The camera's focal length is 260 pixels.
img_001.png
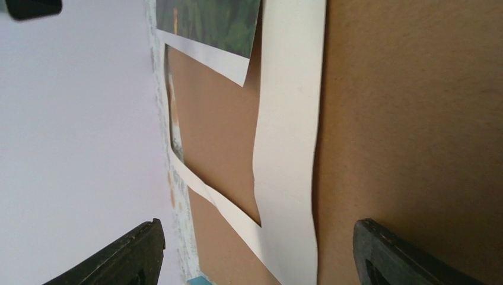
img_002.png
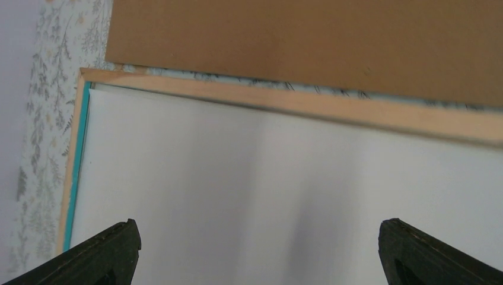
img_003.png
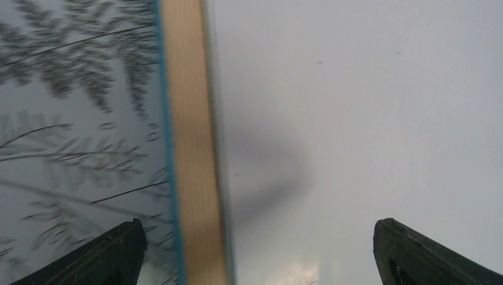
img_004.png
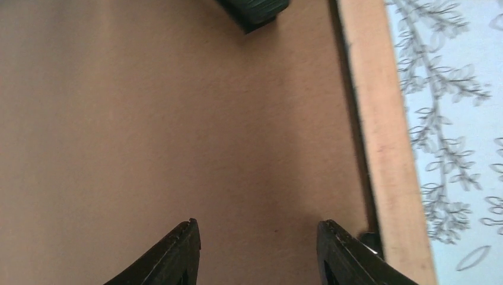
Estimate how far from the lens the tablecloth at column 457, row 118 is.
approx. 9.5 cm
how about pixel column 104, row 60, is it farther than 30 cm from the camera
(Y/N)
N
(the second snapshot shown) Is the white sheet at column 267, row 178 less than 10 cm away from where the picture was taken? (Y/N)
N
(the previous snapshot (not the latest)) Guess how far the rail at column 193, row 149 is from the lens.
approx. 10.4 cm
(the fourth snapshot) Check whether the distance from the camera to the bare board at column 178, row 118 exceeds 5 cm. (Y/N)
Y
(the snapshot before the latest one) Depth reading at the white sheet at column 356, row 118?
approx. 15.3 cm
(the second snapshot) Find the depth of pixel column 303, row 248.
approx. 19.4 cm
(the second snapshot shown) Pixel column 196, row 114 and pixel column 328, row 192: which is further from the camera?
pixel column 196, row 114
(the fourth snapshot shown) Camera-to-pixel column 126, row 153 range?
approx. 14.7 cm
